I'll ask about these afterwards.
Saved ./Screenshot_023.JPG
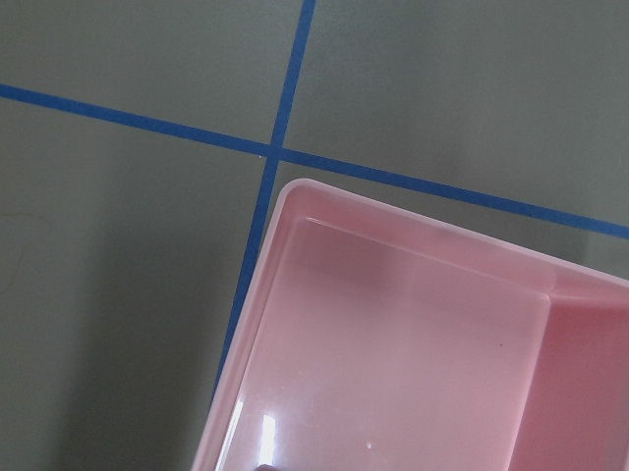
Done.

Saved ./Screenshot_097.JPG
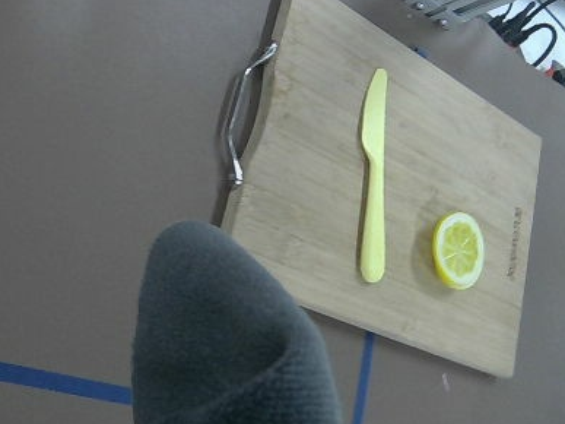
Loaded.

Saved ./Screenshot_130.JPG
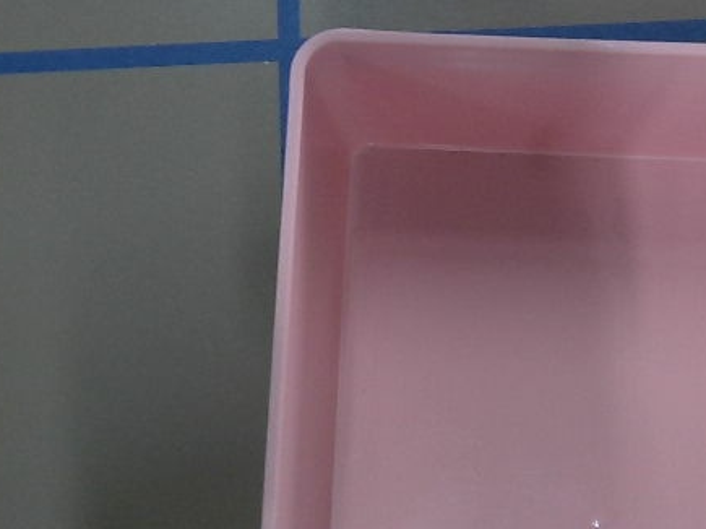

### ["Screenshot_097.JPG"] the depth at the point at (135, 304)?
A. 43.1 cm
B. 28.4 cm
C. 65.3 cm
A. 43.1 cm

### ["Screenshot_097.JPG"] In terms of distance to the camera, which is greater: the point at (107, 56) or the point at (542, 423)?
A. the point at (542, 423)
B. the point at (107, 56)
A. the point at (542, 423)

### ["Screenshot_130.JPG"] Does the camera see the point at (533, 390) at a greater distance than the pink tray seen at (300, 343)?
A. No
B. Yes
B. Yes

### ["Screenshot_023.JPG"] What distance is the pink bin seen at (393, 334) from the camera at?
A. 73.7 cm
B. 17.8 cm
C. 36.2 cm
C. 36.2 cm

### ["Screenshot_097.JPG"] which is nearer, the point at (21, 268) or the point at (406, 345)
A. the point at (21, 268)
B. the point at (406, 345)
A. the point at (21, 268)

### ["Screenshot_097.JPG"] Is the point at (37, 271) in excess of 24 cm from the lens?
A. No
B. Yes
B. Yes

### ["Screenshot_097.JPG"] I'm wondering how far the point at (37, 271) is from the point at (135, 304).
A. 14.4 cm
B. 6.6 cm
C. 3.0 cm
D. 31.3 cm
B. 6.6 cm

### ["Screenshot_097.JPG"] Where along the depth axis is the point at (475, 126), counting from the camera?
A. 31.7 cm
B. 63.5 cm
B. 63.5 cm

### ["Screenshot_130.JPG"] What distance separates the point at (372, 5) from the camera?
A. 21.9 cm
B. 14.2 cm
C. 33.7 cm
C. 33.7 cm

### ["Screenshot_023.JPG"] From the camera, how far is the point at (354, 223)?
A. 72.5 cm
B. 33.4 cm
B. 33.4 cm

